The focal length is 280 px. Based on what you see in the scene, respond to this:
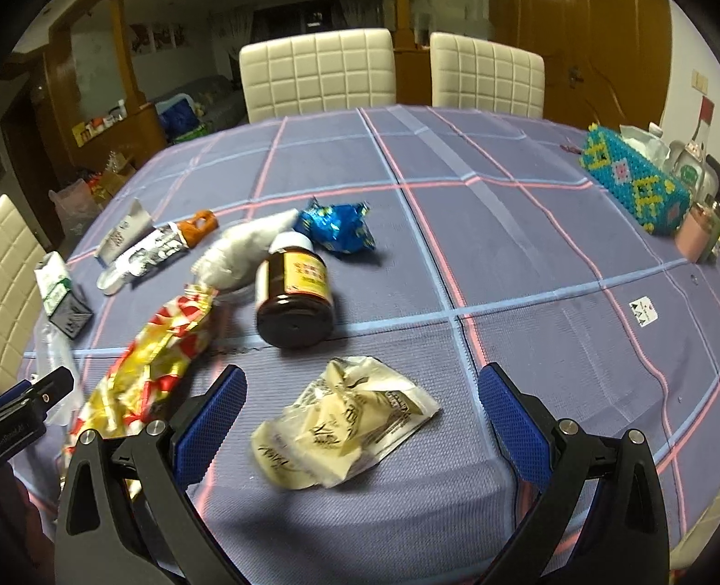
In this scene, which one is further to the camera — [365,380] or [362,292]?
[362,292]

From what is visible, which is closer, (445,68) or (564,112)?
(445,68)

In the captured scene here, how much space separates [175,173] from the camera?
377mm

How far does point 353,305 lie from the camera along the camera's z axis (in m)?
0.18

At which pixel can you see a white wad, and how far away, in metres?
(243, 253), 0.174 metres

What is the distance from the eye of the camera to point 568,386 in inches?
5.21

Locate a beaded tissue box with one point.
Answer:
(634, 180)

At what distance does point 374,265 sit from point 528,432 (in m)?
0.16

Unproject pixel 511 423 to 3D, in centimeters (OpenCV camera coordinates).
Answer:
(5.1, 4.4, 7.9)

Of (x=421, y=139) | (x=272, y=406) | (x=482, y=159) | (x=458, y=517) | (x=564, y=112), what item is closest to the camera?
(x=458, y=517)

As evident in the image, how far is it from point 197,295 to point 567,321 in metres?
0.26

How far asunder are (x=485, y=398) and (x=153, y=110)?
2.57 m

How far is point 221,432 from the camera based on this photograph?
83 mm

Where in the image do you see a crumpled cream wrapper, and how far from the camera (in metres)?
(344, 428), 0.109 metres

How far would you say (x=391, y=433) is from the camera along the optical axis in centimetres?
12.5

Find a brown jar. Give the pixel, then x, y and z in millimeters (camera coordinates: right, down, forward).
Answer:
(294, 295), at (-32, 1, 137)

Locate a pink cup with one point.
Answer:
(696,230)

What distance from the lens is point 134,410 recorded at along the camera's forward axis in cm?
11.3

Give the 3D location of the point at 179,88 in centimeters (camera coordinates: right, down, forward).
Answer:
(-262.5, -294.1, 266.8)

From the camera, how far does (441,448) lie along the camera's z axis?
0.402 ft

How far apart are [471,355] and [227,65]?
638.2 cm

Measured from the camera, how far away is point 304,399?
136 millimetres

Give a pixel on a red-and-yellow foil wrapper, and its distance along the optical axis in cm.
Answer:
(151, 359), 12.7 cm
